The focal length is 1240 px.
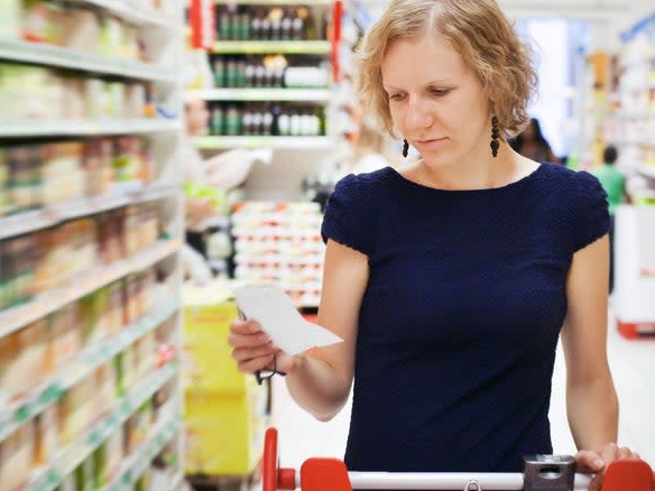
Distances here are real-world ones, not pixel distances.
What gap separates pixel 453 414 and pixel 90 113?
107 inches

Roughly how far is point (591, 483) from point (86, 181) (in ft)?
9.47

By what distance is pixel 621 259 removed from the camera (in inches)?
412

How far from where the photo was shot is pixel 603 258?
2116 millimetres

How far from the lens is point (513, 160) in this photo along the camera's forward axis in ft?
6.96

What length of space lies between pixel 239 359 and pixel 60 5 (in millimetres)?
2734

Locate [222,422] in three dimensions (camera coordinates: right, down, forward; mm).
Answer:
(-487, 820, 5728)

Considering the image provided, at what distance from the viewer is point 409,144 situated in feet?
6.80

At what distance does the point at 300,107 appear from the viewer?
10.8m

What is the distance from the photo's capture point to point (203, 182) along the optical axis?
9.26 meters

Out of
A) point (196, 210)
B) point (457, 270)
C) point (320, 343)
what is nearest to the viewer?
point (320, 343)

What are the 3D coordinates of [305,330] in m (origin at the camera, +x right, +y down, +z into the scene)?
(-0.03, 0.12, 1.69)

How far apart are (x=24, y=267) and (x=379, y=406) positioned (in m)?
1.90

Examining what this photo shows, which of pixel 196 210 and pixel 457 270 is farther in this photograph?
pixel 196 210

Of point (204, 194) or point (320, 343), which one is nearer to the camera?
point (320, 343)

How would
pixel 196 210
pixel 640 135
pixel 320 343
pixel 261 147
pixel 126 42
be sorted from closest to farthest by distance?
pixel 320 343 < pixel 126 42 < pixel 196 210 < pixel 261 147 < pixel 640 135

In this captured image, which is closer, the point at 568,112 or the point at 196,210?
the point at 196,210

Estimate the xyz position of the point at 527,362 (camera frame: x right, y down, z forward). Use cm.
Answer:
(33, 19, 203)

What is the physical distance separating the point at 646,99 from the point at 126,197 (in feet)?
38.1

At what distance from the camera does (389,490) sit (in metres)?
2.04

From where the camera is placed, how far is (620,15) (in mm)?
26916

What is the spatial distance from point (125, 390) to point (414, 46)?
3.12 metres

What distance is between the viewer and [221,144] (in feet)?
34.8
